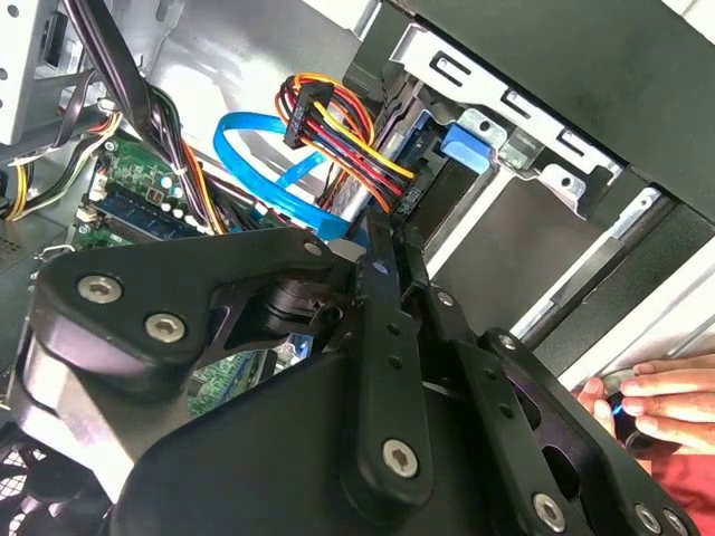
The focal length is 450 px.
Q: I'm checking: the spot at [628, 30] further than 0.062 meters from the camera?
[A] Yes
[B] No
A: [A] Yes
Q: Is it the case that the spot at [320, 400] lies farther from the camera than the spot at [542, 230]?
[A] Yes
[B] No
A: [B] No
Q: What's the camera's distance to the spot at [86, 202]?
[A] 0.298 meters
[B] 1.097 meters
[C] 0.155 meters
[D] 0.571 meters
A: [A] 0.298 meters
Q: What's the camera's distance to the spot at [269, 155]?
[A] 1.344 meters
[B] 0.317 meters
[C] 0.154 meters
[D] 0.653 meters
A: [B] 0.317 meters
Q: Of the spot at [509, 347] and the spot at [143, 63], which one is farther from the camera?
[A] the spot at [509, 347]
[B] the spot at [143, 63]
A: [B] the spot at [143, 63]
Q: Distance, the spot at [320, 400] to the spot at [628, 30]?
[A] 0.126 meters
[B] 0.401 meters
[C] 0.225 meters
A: [A] 0.126 meters
